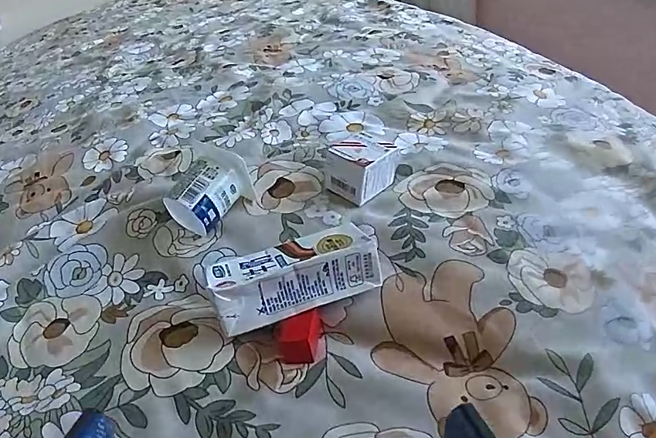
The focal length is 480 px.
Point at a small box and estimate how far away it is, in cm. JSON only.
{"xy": [361, 163], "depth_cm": 40.5}
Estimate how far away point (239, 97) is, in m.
0.644
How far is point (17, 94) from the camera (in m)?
0.910
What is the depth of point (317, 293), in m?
0.332
